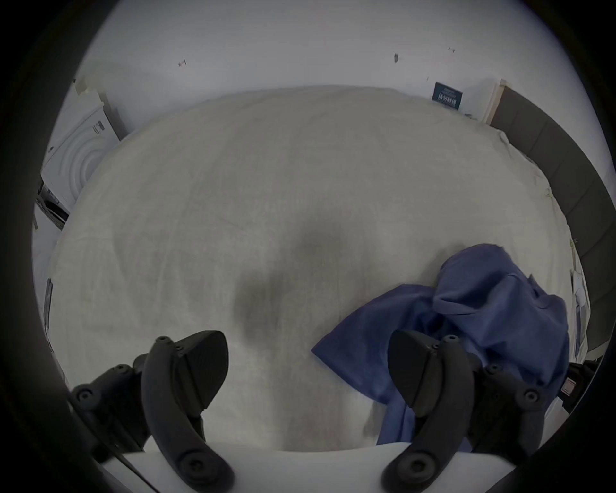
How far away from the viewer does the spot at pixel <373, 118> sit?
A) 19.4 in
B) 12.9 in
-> B
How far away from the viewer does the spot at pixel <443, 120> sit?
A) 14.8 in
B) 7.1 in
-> A
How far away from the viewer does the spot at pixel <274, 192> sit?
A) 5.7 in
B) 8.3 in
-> B
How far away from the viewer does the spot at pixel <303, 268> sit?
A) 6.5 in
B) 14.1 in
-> A
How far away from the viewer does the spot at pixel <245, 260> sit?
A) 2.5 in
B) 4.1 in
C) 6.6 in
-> C
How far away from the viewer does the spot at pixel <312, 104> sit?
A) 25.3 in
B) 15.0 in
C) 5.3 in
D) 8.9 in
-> B
